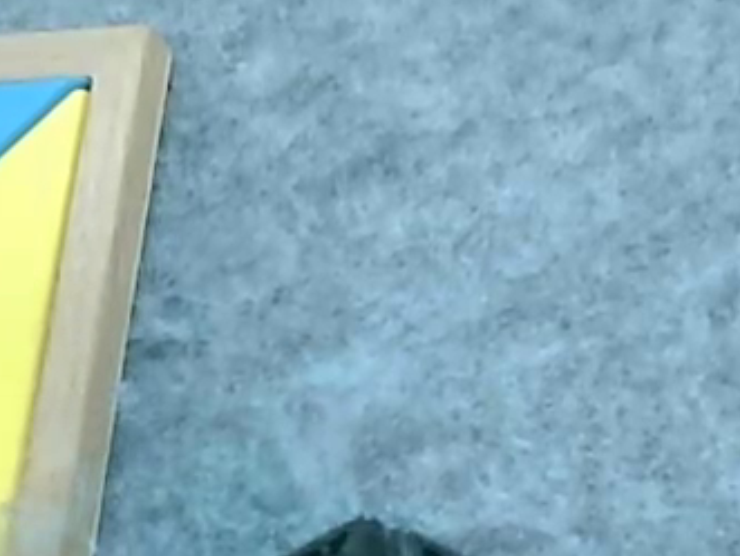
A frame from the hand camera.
The point at column 16, row 152 — depth? Use cm. ~18.4 cm
What's the camera's distance to the point at column 410, row 14? Use cm. ~18.3 cm
I'd like the distance from the camera to the point at column 325, row 365. Use cm. ~16.4 cm
Next, the distance between the point at column 16, row 152 and the point at column 410, row 14. Use cm. ~7.3 cm
What's the camera's distance to the point at column 112, row 161? Use cm. ~17.9 cm
What is the true 3D distance from the point at column 325, row 365 to the point at column 112, row 161? Use cm. ~5.2 cm
